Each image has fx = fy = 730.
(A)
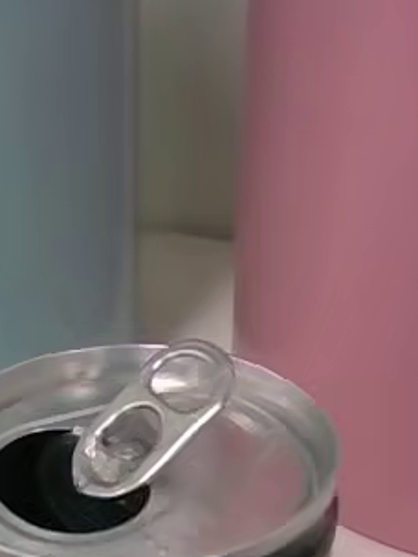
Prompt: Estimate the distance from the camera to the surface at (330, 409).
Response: 19.4 cm

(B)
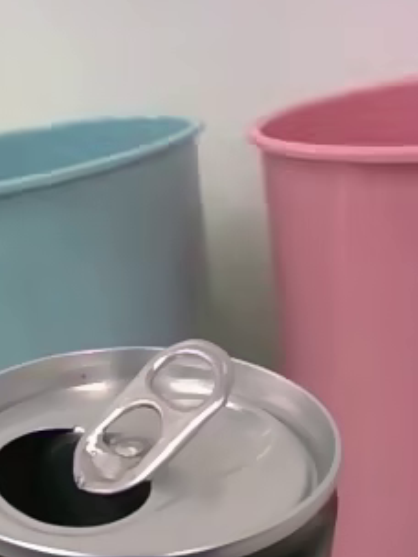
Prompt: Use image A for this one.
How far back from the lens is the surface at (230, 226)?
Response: 36.7 cm

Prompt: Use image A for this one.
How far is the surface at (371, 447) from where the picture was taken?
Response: 19.0 cm

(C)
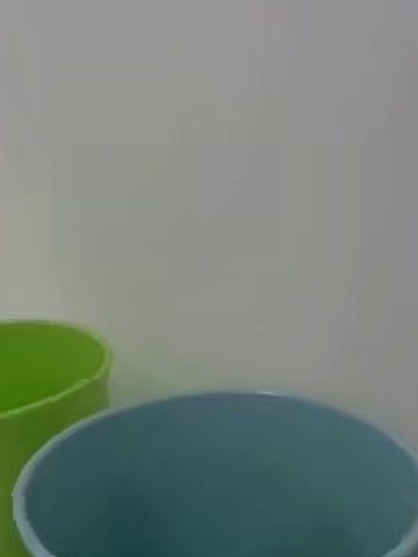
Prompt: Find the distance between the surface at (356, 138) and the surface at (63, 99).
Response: 21.1 cm

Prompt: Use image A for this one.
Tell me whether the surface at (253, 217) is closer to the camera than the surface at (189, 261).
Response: yes

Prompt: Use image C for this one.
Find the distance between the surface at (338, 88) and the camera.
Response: 35.2 cm

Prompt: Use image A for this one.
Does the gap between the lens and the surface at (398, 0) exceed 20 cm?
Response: no

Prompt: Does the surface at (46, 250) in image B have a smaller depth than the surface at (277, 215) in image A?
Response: no

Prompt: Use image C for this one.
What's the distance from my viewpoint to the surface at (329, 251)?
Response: 37.4 cm

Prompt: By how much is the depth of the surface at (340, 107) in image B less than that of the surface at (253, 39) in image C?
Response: 7.0 cm

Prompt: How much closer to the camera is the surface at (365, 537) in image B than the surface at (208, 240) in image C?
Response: 18.5 cm

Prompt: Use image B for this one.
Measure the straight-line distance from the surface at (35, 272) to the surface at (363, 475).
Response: 12.5 cm

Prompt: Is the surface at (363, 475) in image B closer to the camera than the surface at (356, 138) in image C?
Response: yes

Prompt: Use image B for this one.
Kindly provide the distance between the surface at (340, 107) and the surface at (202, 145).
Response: 10.7 cm

